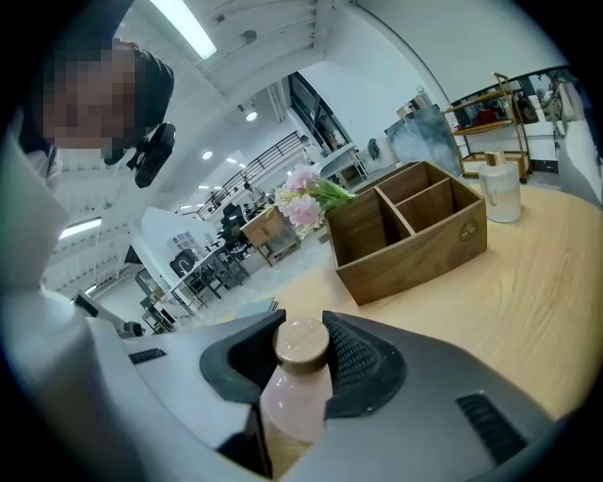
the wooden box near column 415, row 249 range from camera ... 0.128 m.
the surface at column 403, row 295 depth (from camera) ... 0.153 m.
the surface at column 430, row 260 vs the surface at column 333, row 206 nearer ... The surface at column 430, row 260.
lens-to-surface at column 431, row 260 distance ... 0.128 m.
